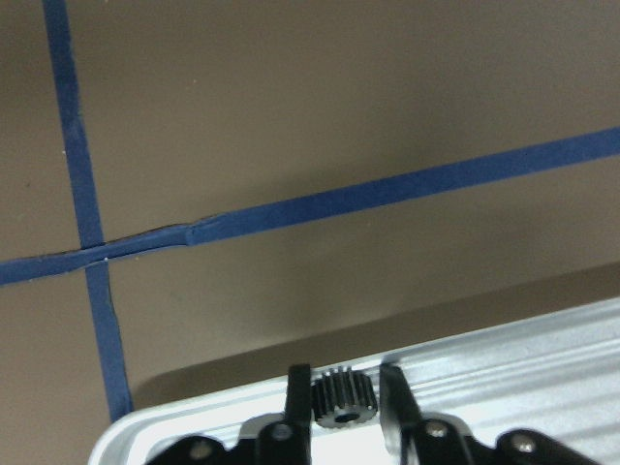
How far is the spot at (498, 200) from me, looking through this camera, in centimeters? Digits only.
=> 16.6
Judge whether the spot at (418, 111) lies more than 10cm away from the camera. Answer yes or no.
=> Yes
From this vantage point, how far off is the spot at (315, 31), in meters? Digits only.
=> 0.178
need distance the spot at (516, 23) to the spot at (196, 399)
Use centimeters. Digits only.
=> 18.3
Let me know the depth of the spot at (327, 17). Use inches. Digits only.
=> 7.0
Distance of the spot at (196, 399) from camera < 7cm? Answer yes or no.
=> No
